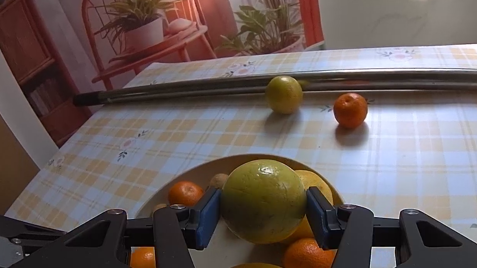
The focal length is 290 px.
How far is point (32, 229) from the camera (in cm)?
16.3
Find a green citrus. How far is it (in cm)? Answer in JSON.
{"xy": [263, 206], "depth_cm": 12.9}
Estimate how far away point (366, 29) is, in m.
1.35
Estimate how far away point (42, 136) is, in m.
0.90
